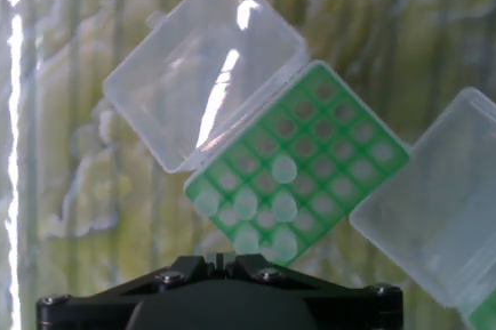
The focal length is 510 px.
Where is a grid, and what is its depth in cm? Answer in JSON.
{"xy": [316, 153], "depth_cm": 32.3}
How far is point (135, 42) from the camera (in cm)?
46.1
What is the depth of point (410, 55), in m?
0.441
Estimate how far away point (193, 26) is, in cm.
45.3
